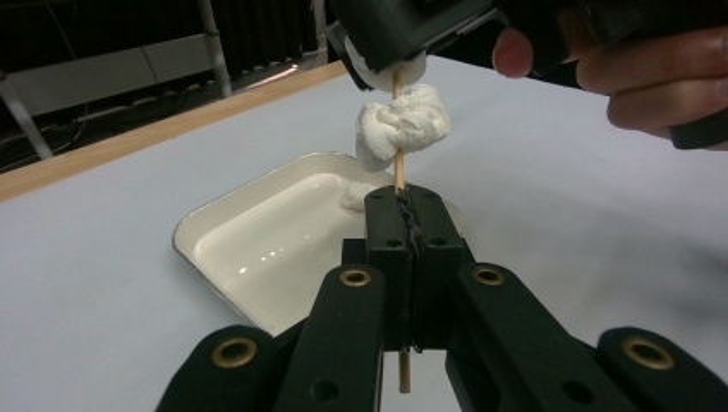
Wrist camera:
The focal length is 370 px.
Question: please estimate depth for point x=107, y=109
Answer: Estimated at 180 cm.

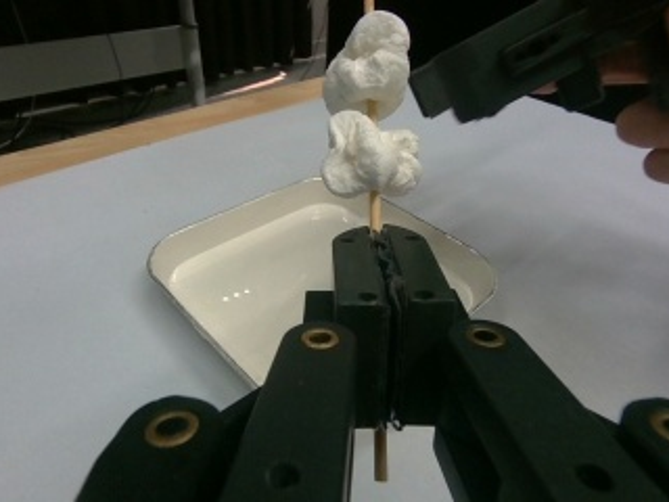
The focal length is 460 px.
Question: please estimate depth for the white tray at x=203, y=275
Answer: Estimated at 26 cm.

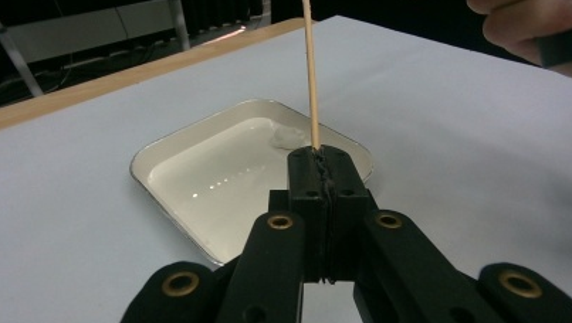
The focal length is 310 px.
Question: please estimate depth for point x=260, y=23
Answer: Estimated at 244 cm.

